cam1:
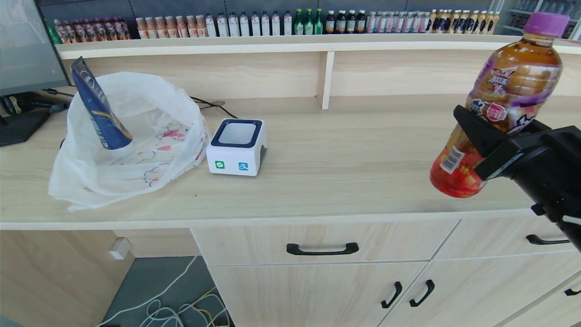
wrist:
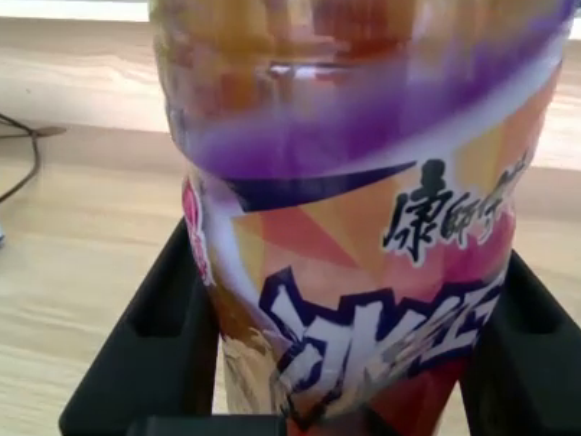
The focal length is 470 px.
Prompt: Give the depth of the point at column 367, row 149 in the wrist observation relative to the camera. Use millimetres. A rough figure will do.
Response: approx. 60 mm

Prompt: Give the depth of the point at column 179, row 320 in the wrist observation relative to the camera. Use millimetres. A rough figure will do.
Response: approx. 87 mm

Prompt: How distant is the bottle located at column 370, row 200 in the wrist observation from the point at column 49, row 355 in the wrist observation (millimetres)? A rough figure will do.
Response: approx. 291 mm

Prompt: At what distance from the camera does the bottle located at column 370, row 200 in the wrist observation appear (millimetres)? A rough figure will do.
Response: approx. 64 mm

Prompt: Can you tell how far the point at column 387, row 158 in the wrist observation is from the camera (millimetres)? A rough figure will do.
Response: approx. 61 mm

